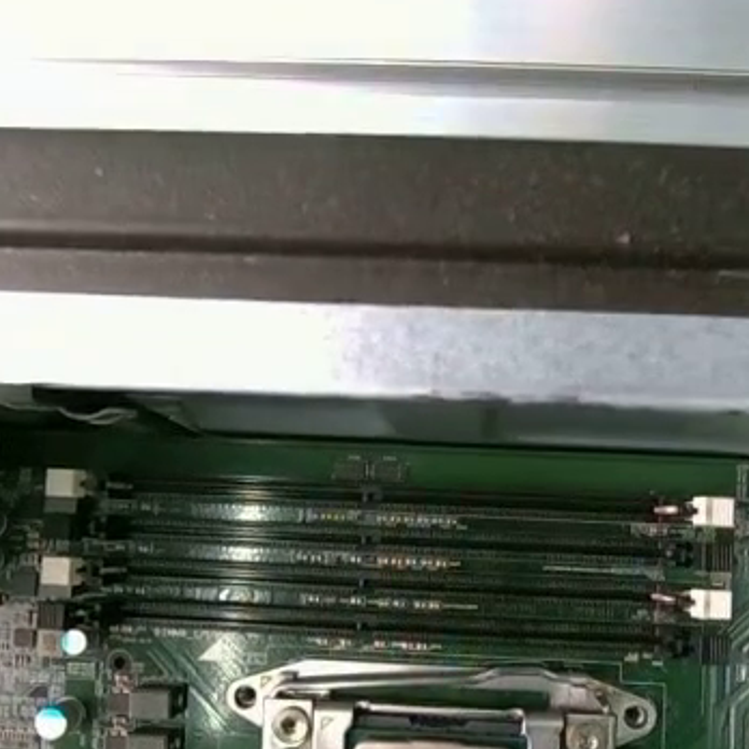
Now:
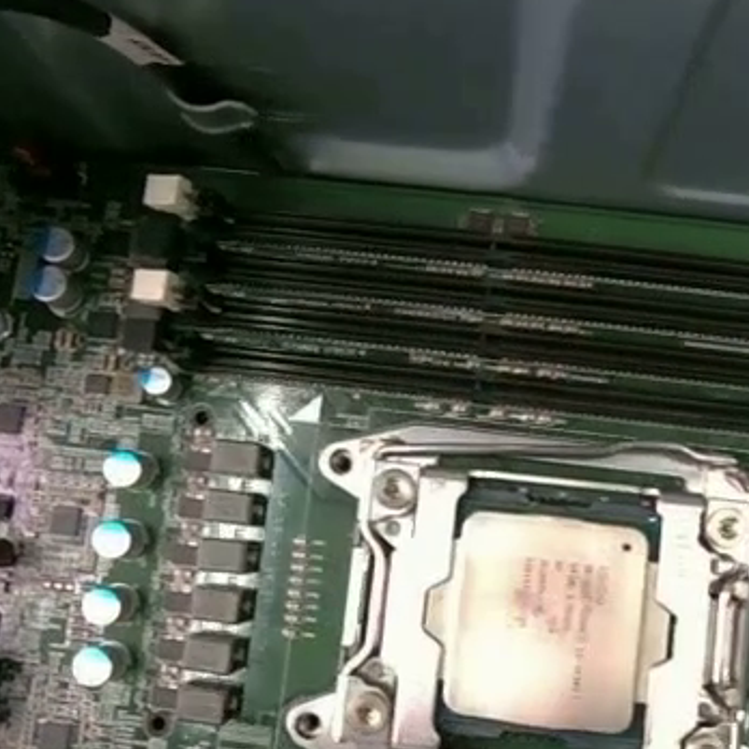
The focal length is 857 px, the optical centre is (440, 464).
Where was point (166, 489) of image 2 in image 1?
[94, 729]
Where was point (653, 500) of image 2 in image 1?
[519, 721]
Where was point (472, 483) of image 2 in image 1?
[359, 713]
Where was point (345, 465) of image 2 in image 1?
[249, 699]
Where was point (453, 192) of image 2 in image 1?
[328, 439]
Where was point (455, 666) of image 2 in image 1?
out of view
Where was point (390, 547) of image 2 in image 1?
out of view
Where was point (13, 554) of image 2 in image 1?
out of view
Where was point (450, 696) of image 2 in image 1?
out of view
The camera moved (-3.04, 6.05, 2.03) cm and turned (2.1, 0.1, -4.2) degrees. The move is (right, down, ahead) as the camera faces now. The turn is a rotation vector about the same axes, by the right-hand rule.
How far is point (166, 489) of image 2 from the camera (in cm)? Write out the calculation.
Same point in image 1: (94, 729)
Lens distortion: small
Corrected for the turn = (94, 729) rotated by (-2.1, -0.1, 4.2) degrees = (68, 737)
Disparity in y = 737 - 489 = 248 px
Pixels from centre = 737 - 464 = 273 px
Depth = (focal length × move down - pixels from centre × move ahead) / disparity = (857 × 6.05 - 273 × 2.03) / 248 = (5184.85 - 554.19) / 248 = 4630.66 / 248 = 18.7 cm
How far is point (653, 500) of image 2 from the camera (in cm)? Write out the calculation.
Same point in image 1: (519, 721)
Lens distortion: small
Corrected for the turn = (519, 721) rotated by (-2.1, -0.1, 4.2) degrees = (498, 761)
Disparity in y = 761 - 500 = 261 px
Pixels from centre = 761 - 464 = 297 px
Depth = (focal length × move down - pixels from centre × move ahead) / disparity = (857 × 6.05 - 297 × 2.03) / 261 = (5184.85 - 602.91) / 261 = 4581.94 / 261 = 17.6 cm
